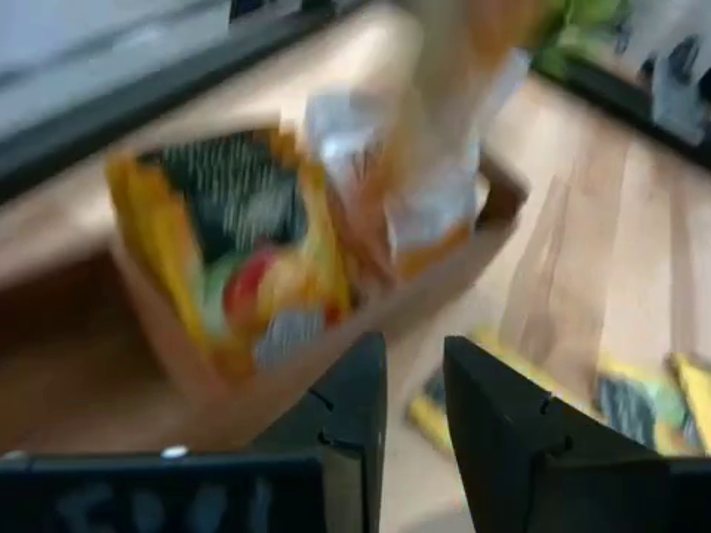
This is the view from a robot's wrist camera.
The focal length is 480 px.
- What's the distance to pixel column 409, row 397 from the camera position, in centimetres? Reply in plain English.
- Pixel column 409, row 397 has a depth from the camera of 20.6 centimetres.
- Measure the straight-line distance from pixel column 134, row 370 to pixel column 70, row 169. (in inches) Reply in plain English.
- As the crow flies, pixel column 134, row 370 to pixel column 70, row 169 is 4.4 inches.
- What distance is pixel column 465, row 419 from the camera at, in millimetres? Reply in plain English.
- Pixel column 465, row 419 has a depth from the camera of 86 millimetres.
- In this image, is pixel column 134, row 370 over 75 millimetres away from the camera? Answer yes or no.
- Yes.
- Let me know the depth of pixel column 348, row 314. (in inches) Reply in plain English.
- Pixel column 348, row 314 has a depth from the camera of 7.0 inches.
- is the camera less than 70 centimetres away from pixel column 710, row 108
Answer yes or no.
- Yes.
